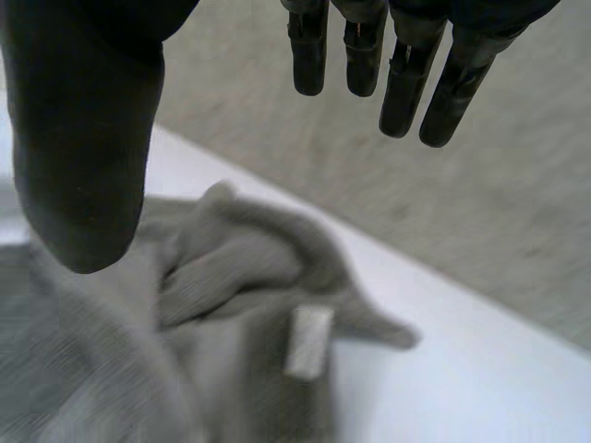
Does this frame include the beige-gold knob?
No.

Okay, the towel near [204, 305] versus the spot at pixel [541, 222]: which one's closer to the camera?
towel near [204, 305]

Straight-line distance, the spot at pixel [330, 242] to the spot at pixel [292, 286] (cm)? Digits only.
6.0

